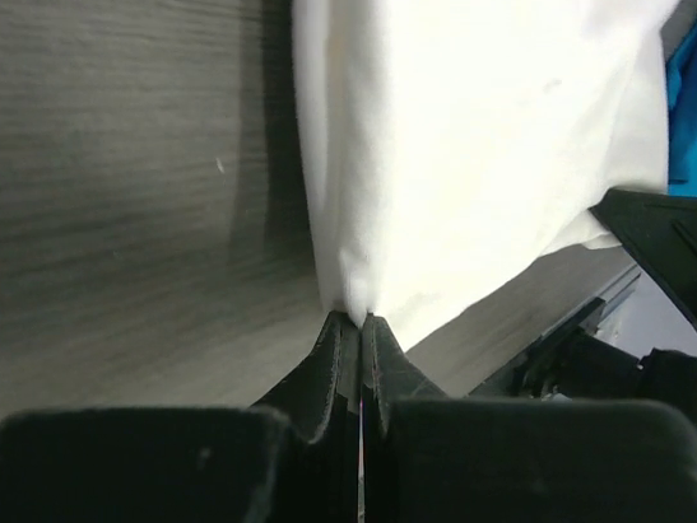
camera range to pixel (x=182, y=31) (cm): 11
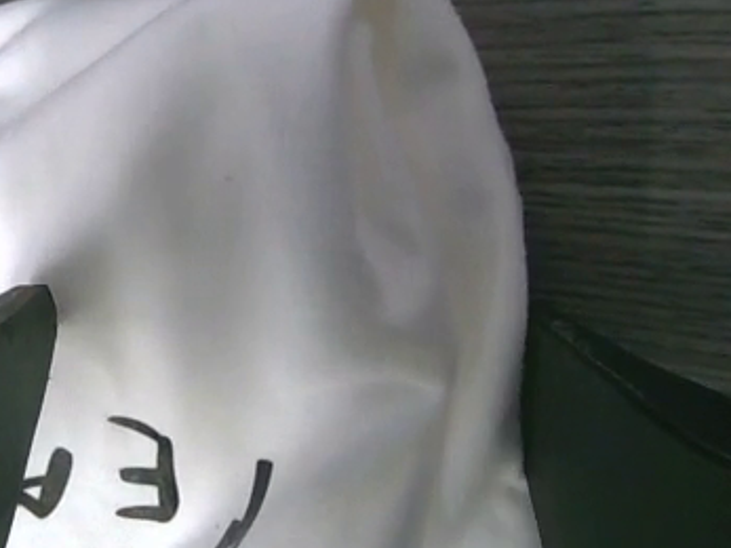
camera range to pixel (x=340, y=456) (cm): 13
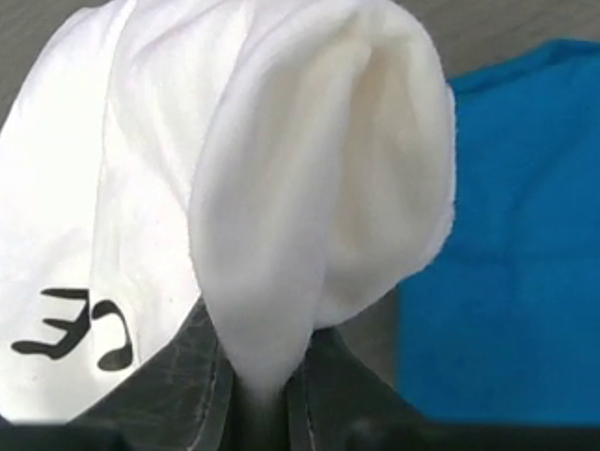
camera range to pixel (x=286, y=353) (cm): 11
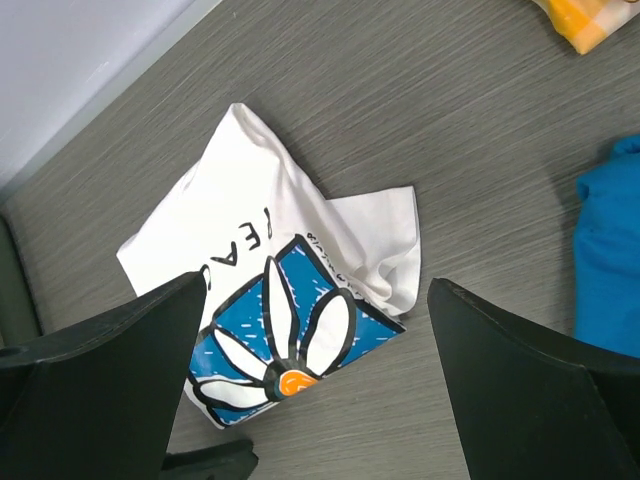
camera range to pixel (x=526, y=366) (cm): 8
